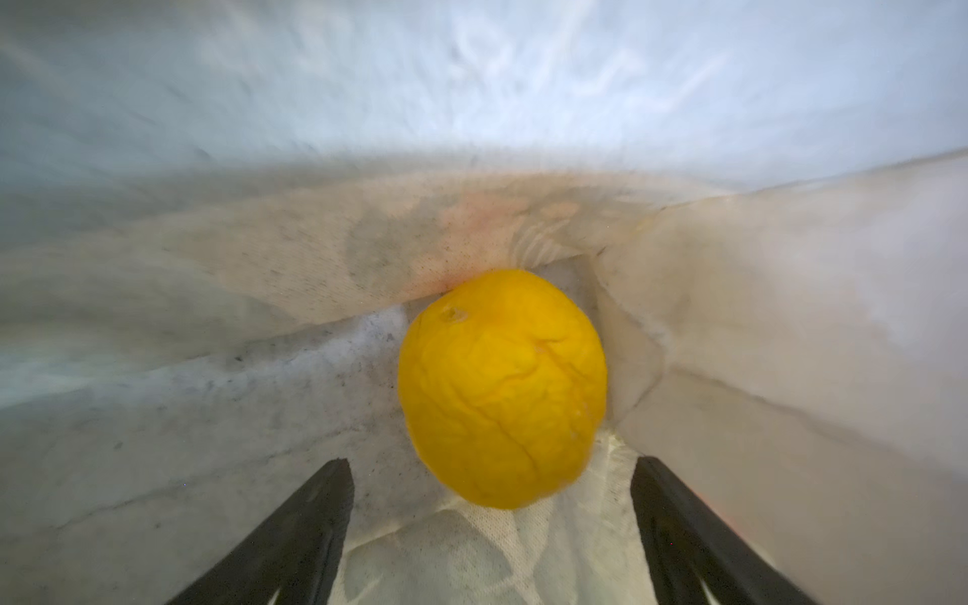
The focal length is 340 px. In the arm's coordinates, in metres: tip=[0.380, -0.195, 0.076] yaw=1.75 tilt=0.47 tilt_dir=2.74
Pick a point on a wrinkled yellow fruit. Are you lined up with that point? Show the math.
Wrinkled yellow fruit: pixel (502, 358)
Going straight down, the gripper lands at: (486, 483)
Gap right in the image ≈ 0.005 m
Gap up in the image ≈ 0.033 m
Image right, in the arm's axes = (cos(yaw), sin(yaw)) = (cos(1.75), sin(1.75)) = (-0.178, 0.984)
Image up, in the arm's axes = (-sin(yaw), cos(yaw)) = (-0.984, -0.178)
Move = gap right × image right + gap up × image up = 0.005 × (-0.178, 0.984) + 0.033 × (-0.984, -0.178) = (-0.033, -0.001) m
Target = tip + move = (0.380, -0.195) + (-0.033, -0.001) = (0.347, -0.196) m
Length of the move = √((-0.033)² + (-0.001)²) = 0.033 m
Lined up (within 0.02 m)? 0.033 ≥ 0.02, so no
